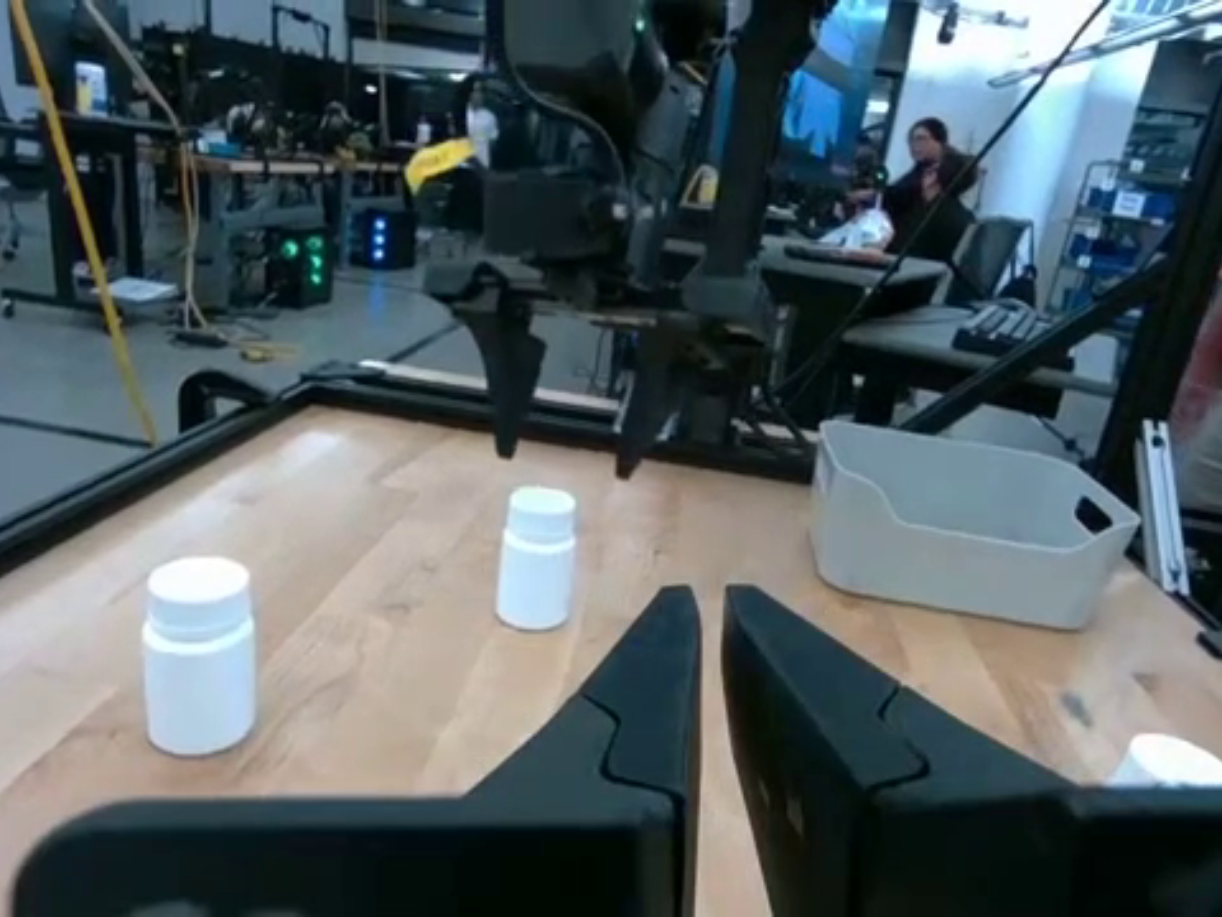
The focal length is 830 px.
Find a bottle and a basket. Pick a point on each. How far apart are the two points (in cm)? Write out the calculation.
Bottle: at (199, 602), depth ≈ 30.7 cm
Basket: at (912, 536), depth ≈ 51.8 cm
Gap in the image plane ≈ 33.9 cm
Depth gap = 51.8 - 30.7 = 21.1 cm
Total distance = √(gap in the image plane² + depth gap²) = √(33.9² + 21.1²) = 39.9 cm
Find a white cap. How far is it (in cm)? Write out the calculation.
Position in the image: (538, 505)
Edge pixels: (507, 515), (574, 515)
Size in the image = 574 - 507 = 67 px
Actual size ≈ 3.4 cm
Depth = focal length · actual size / size in the image = 830 · 3.4 / 67 = 42.1 cm
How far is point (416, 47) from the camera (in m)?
4.490
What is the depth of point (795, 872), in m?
0.077
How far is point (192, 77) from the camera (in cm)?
387.8
